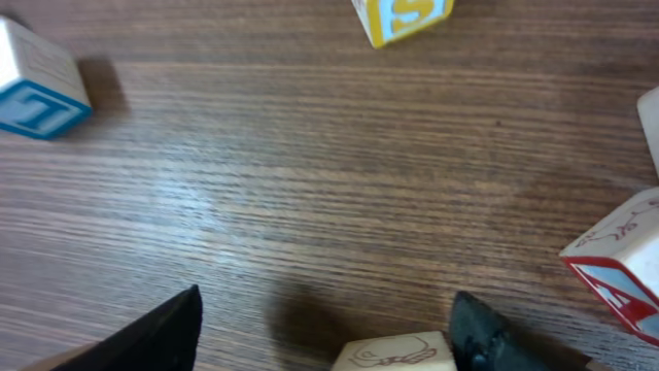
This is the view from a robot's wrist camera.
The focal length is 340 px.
Question: The neighbour cube @ (44, 101): lateral and vertical shift needed to align the TCP?
Answer: 11.5cm left, 4.6cm up

Question: Would moving the gripper 9cm in its pointing direction leave it still before the neighbour cube @ (44, 101)? (Y/N)
Answer: N

Question: Distance of the pale cube @ (417, 351) from the gripper fingertips?
Answer: approximately 2.7cm

